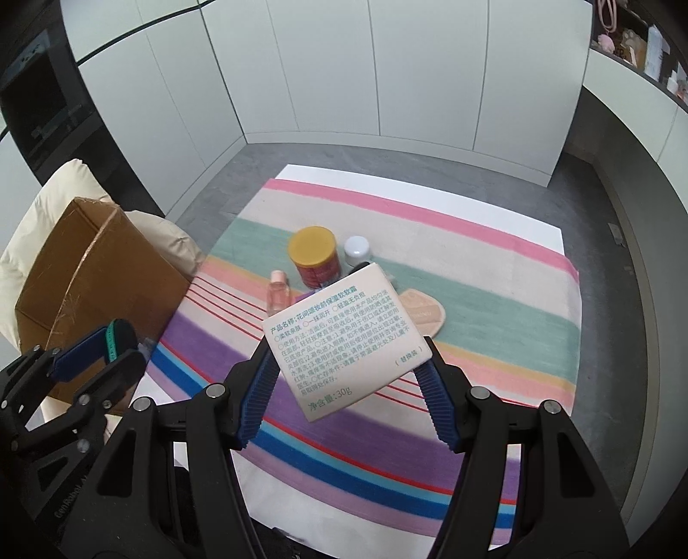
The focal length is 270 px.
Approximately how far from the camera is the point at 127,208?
2.880ft

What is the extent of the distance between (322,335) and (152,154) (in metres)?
1.346

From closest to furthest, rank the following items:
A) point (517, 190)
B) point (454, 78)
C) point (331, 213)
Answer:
point (331, 213) → point (454, 78) → point (517, 190)

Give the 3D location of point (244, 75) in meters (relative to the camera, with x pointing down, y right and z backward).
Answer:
(-1.062, -0.546, -1.067)

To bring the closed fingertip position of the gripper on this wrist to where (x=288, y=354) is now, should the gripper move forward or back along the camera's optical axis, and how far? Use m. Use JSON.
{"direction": "back", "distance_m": 0.041}

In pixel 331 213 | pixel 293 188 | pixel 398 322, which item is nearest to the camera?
pixel 398 322

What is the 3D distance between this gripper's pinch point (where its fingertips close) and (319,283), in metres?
0.196

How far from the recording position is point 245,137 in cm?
147.4

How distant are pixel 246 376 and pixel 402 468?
8.92 inches

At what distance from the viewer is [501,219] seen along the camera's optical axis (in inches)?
14.24

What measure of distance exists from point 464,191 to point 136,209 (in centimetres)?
150.1

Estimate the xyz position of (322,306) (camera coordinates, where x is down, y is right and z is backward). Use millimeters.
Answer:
(13, -8, -94)

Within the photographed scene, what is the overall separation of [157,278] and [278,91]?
4.125ft

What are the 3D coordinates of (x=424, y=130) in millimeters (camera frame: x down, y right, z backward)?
(-658, 373, -1075)

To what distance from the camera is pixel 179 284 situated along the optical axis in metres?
0.351

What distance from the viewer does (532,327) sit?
266mm

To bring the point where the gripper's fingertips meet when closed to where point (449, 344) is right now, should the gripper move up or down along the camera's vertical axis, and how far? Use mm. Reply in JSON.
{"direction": "down", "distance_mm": 47}

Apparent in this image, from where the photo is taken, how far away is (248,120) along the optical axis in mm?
1344

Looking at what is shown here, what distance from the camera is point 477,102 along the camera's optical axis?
844 millimetres

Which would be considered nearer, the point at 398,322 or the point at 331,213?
the point at 398,322

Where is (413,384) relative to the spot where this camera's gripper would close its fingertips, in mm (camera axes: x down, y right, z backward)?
(85, 73, -129)

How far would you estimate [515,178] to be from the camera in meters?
1.052

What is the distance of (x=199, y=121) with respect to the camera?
1.098 meters

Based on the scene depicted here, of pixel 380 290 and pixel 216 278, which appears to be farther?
pixel 216 278

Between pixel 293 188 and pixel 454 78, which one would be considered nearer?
pixel 293 188

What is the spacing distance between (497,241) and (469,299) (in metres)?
0.112

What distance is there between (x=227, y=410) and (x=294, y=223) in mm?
358
